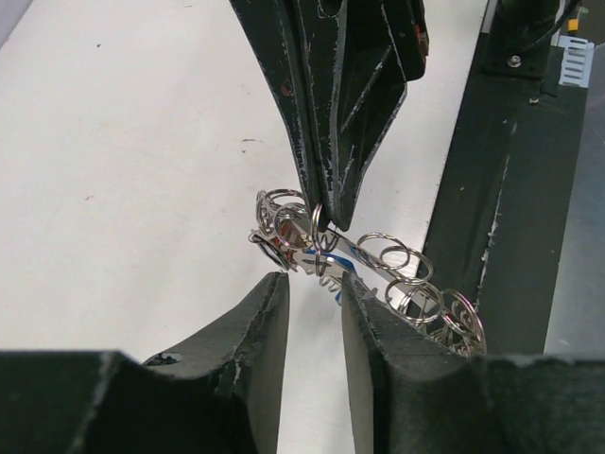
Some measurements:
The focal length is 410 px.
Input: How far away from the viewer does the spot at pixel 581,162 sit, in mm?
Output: 408 mm.
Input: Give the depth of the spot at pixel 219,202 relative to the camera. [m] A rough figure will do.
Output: 0.48 m.
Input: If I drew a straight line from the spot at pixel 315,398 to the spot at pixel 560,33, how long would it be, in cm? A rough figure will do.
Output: 49 cm.
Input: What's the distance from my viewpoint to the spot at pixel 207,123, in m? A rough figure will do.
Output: 0.52 m.
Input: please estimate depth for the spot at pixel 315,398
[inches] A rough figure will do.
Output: 15 in.
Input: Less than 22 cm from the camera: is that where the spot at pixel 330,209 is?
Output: Yes.
